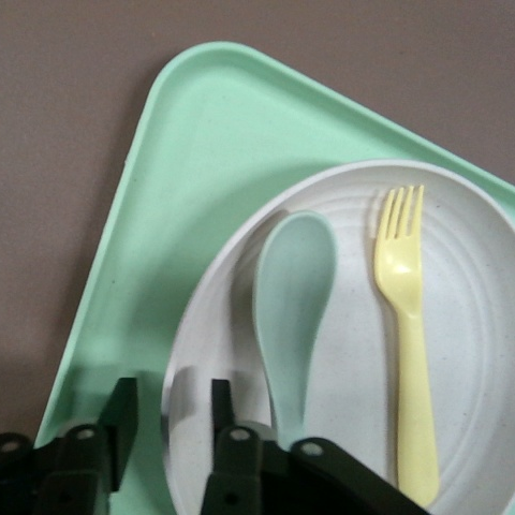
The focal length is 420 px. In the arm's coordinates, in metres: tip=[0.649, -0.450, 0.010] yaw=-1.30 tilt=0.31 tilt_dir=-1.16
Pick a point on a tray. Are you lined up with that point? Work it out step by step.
Tray: at (235, 128)
Where the gripper would land: (173, 419)
Gap right in the picture ≈ 0.031 m
Gap up in the picture ≈ 0.117 m
Picture right, in the arm's axes = (cos(yaw), sin(yaw)) = (cos(-1.30), sin(-1.30)) = (0.267, -0.964)
Picture up, in the arm's axes = (-sin(yaw), cos(yaw)) = (0.964, 0.267)
Move = gap right · picture right + gap up · picture up = 0.031 · (0.267, -0.964) + 0.117 · (0.964, 0.267) = (0.121, 0.001) m
New position = tip + move = (0.649, -0.450) + (0.121, 0.001) = (0.770, -0.449) m
Length of the move = √(0.121² + 0.001²) = 0.121 m
Lined up (within 0.02 m)? 0.121 ≥ 0.02, so no
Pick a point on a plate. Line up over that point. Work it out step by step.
Plate: at (481, 284)
Where the gripper would land: (173, 419)
Gap right in the picture ≈ 0.160 m
Gap up in the picture ≈ 0.046 m
Picture right, in the arm's axes = (cos(yaw), sin(yaw)) = (cos(-1.30), sin(-1.30)) = (0.267, -0.964)
Picture up, in the arm's axes = (-sin(yaw), cos(yaw)) = (0.964, 0.267)
Move = gap right · picture right + gap up · picture up = 0.160 · (0.267, -0.964) + 0.046 · (0.964, 0.267) = (0.087, -0.142) m
New position = tip + move = (0.649, -0.450) + (0.087, -0.142) = (0.736, -0.592) m
Length of the move = √(0.087² + (-0.142)²) = 0.167 m
Lined up already (within 0.02 m)? 0.167 ≥ 0.02, so no
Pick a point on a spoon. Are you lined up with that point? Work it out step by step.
Spoon: at (297, 260)
Where the gripper would land: (173, 419)
Gap right in the picture ≈ 0.051 m
Gap up in the picture ≈ 0.062 m
Picture right, in the arm's axes = (cos(yaw), sin(yaw)) = (cos(-1.30), sin(-1.30)) = (0.267, -0.964)
Picture up, in the arm's axes = (-sin(yaw), cos(yaw)) = (0.964, 0.267)
Move = gap right · picture right + gap up · picture up = 0.051 · (0.267, -0.964) + 0.062 · (0.964, 0.267) = (0.073, -0.033) m
New position = tip + move = (0.649, -0.450) + (0.073, -0.033) = (0.722, -0.483) m
Length of the move = √(0.073² + (-0.033)²) = 0.080 m
Lined up (within 0.02 m)? 0.080 ≥ 0.02, so no
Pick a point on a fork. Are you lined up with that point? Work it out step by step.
Fork: at (397, 241)
Where the gripper would land: (173, 419)
Gap right in the picture ≈ 0.106 m
Gap up in the picture ≈ 0.068 m
Picture right, in the arm's axes = (cos(yaw), sin(yaw)) = (cos(-1.30), sin(-1.30)) = (0.267, -0.964)
Picture up, in the arm's axes = (-sin(yaw), cos(yaw)) = (0.964, 0.267)
Move = gap right · picture right + gap up · picture up = 0.106 · (0.267, -0.964) + 0.068 · (0.964, 0.267) = (0.094, -0.084) m
New position = tip + move = (0.649, -0.450) + (0.094, -0.084) = (0.743, -0.534) m
Length of the move = √(0.094² + (-0.084)²) = 0.126 m
Lined up (within 0.02 m)? 0.126 ≥ 0.02, so no
